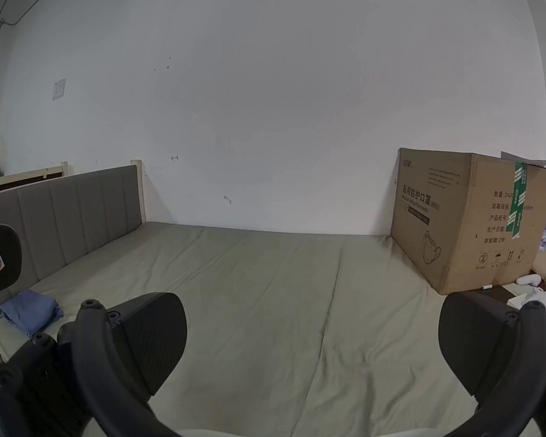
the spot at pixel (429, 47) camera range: 0.820 metres
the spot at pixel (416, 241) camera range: 0.861 metres
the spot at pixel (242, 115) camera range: 1.115 metres
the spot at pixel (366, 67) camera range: 0.939 metres
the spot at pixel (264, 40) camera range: 0.970 metres
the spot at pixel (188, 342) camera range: 0.508 metres
